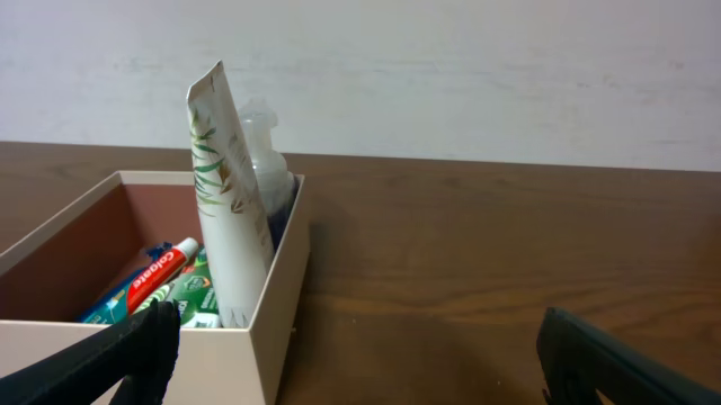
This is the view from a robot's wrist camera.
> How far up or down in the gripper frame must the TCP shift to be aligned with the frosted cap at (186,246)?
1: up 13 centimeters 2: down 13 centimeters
2
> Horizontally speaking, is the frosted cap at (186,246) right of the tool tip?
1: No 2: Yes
1
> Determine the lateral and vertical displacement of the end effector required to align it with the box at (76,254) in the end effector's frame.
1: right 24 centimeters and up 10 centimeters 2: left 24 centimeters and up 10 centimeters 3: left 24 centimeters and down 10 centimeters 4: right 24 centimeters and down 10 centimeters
3
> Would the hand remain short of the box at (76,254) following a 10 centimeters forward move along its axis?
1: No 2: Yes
2
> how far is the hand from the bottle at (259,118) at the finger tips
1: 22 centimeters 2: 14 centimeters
1
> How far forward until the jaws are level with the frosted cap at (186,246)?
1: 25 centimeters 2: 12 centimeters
1
